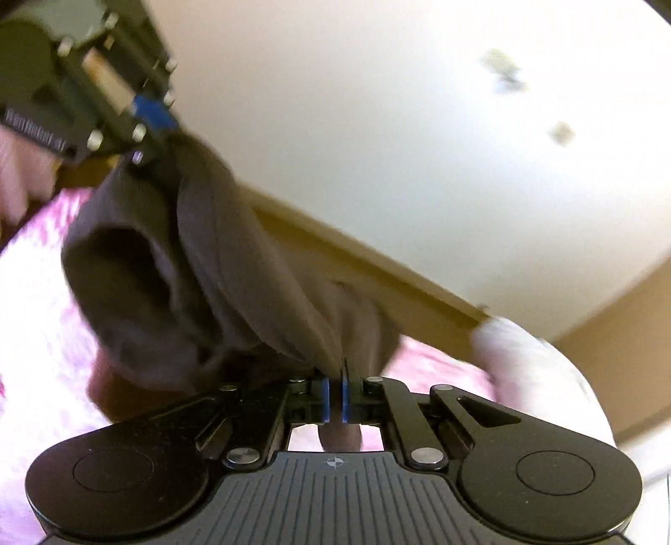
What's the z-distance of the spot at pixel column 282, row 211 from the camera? About 125.0 cm from the camera.
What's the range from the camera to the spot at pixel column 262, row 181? Somewhere near 118.0 cm.
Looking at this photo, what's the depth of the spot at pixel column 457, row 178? It's 97.1 cm away.
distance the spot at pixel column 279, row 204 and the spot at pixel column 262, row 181 Straight line: 12.0 cm.
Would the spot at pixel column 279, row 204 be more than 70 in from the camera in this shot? no
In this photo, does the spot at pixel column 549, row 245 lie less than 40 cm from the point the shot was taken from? no
